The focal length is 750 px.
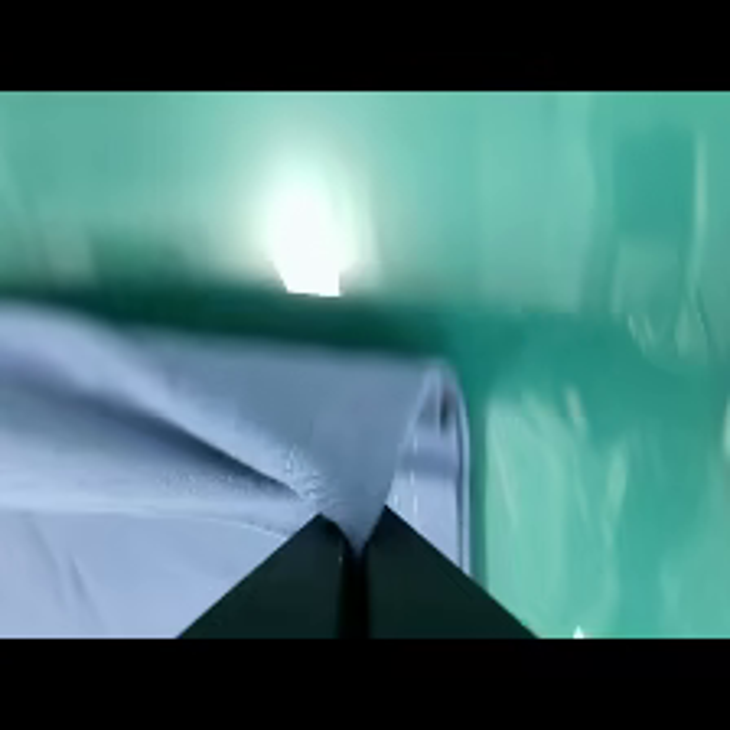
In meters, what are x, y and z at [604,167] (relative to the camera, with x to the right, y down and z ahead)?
(0.084, -0.070, 0.219)

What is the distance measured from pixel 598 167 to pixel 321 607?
16.9 centimetres

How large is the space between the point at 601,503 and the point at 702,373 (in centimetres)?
5.2

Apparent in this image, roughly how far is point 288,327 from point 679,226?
12.4 centimetres

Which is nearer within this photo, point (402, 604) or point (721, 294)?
point (402, 604)

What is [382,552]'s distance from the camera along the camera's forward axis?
0.446 ft

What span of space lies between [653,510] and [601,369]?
0.050 m

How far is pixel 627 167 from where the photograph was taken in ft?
0.715

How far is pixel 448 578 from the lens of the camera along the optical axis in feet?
0.410

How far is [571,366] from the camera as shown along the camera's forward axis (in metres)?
0.238

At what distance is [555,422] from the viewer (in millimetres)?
245

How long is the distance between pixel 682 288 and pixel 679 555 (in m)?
0.088

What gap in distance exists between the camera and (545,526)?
0.256 meters

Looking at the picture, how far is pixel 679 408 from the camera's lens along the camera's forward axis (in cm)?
23.3

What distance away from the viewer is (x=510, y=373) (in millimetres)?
244

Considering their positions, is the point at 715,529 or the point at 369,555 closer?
the point at 369,555

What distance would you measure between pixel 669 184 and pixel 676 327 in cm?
4.2

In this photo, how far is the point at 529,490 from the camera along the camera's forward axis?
0.833 feet

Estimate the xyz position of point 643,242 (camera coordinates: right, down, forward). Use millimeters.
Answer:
(97, -48, 222)

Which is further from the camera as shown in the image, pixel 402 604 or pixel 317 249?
pixel 317 249

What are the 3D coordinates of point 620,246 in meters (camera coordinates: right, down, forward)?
(0.091, -0.048, 0.224)
